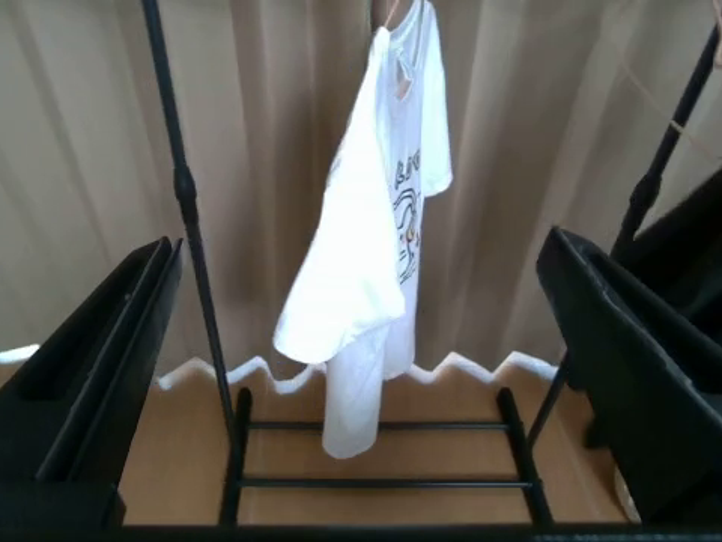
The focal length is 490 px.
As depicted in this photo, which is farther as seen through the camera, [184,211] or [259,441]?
[259,441]

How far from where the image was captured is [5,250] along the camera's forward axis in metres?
1.133

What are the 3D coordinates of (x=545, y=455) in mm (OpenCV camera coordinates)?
(482, 487, 1339)

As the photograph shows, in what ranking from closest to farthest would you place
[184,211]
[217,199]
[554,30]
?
[184,211]
[554,30]
[217,199]

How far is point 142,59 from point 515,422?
4.079ft

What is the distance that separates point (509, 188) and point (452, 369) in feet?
2.080

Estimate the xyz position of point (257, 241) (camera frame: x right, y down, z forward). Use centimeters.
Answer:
(-24.7, -7.0, 115.7)

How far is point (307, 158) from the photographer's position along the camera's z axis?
1.022 meters

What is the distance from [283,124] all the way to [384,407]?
848mm

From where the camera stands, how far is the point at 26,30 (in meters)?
0.810

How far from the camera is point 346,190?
1.684 ft

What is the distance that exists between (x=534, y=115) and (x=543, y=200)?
20.4 centimetres

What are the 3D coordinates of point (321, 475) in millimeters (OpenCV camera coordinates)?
(-105, 519, 1251)

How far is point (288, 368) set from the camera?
1430 millimetres

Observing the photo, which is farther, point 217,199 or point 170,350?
point 170,350

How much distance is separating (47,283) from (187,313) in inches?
14.16

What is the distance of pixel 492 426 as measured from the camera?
4.534ft

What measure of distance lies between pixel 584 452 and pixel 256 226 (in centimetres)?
104.0

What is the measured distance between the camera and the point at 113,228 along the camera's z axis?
3.550 feet

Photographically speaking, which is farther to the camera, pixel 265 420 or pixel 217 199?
pixel 265 420

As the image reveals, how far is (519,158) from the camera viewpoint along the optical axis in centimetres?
107.9

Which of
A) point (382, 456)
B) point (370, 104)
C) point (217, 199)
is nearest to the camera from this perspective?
point (370, 104)

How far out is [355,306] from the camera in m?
0.599
